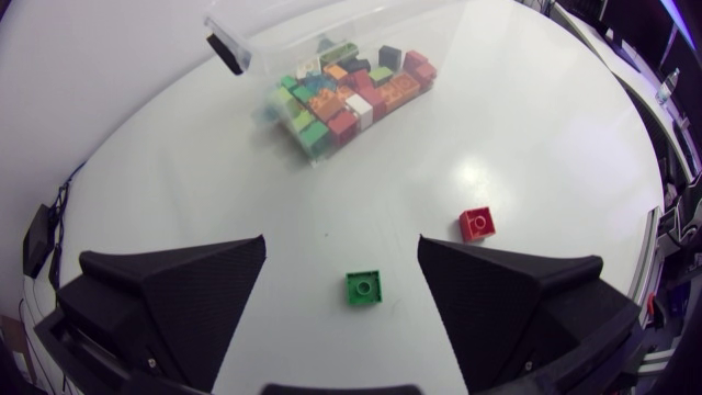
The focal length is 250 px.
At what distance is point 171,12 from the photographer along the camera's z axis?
31.8 centimetres

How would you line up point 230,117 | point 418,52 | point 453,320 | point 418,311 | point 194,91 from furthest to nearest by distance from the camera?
point 194,91 > point 230,117 > point 418,52 > point 418,311 > point 453,320

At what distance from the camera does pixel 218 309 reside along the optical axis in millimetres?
65

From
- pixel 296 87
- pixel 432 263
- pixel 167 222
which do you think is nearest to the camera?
pixel 432 263

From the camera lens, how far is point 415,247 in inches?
9.72

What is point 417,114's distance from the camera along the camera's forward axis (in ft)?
1.069

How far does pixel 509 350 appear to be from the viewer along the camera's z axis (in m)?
0.041

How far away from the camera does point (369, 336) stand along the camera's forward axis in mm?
209

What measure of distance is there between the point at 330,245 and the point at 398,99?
0.201 meters

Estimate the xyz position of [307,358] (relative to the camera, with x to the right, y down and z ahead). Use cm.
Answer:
(-3.3, 18.1, 20.2)

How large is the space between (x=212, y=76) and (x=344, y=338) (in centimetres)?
48.8

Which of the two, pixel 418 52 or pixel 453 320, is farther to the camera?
pixel 418 52

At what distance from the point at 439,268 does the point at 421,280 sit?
0.541 ft

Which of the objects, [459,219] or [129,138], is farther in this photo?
[129,138]

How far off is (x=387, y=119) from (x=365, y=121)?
0.137 feet

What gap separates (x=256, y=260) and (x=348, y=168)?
0.210m

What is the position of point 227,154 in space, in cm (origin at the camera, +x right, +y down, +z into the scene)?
(-15.8, -3.5, 32.2)

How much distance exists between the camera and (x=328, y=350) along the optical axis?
20.5cm

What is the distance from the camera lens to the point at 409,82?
0.289 m

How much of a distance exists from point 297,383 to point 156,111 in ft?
1.718

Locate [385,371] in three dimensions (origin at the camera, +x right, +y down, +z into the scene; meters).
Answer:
(0.044, 0.191, 0.190)

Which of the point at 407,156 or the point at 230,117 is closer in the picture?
the point at 407,156

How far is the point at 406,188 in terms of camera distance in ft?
0.914
